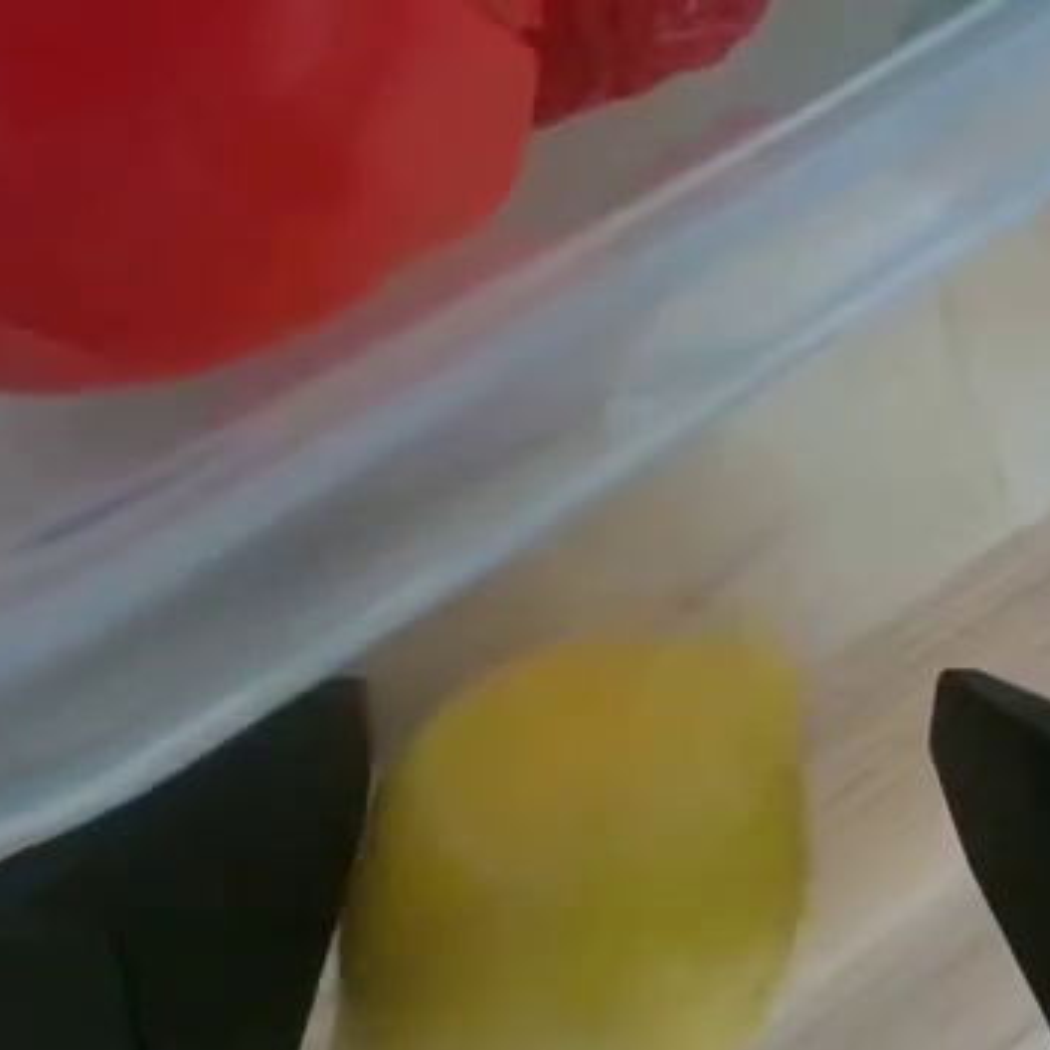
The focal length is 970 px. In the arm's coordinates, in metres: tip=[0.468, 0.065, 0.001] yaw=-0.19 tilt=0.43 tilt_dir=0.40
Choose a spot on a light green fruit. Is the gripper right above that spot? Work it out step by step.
Light green fruit: pixel (574, 911)
Spot straight below the gripper: (654, 708)
Offset right in the picture ≈ -0.014 m
Offset up in the picture ≈ -0.015 m
Picture right, in the arm's axes = (cos(yaw), sin(yaw)) = (cos(-0.19), sin(-0.19)) = (0.982, -0.189)
Picture up, in the arm's axes = (-sin(yaw), cos(yaw)) = (0.189, 0.982)
Move = offset right × picture right + offset up × picture up = -0.014 × (0.982, -0.189) + (-0.015) × (0.189, 0.982) = (-0.017, -0.012) m
New position = tip + move = (0.468, 0.065) + (-0.017, -0.012) = (0.451, 0.053) m
Length of the move = √((-0.017)² + (-0.012)²) = 0.021 m
Lined up (within 0.02 m)? 0.021 ≥ 0.02, so no
